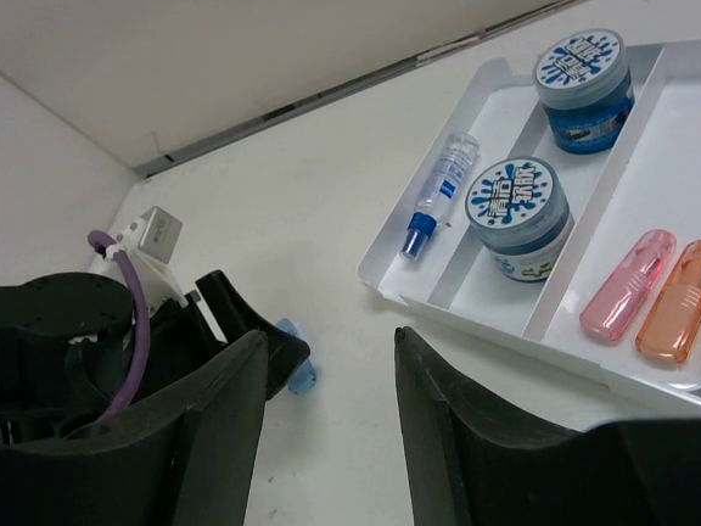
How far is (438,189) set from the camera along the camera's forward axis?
42.8 cm

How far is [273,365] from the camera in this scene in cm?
36.3

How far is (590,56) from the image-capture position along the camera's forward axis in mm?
352

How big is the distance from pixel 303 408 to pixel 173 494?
0.36 metres

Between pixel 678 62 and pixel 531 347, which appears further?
pixel 678 62

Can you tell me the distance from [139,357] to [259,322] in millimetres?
110

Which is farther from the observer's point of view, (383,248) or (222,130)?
(222,130)

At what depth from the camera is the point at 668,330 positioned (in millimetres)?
281

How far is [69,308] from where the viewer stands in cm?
23.0

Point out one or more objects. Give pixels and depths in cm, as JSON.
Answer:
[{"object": "orange capsule", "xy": [680, 298], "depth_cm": 28.6}, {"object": "blue-capped vial", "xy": [439, 191], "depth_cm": 42.7}, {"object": "pink capsule", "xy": [627, 286], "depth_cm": 30.8}]

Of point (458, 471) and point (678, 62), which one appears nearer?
point (458, 471)

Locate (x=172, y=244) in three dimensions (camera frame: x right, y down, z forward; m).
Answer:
(-0.127, -0.013, 0.342)

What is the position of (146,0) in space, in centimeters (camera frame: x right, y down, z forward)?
(-26.8, -34.5, 63.4)

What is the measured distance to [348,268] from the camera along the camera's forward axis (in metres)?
0.48

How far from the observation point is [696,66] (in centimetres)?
36.6

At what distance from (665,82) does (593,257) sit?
16.3cm

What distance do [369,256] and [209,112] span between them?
49.8 centimetres

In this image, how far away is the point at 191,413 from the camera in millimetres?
82
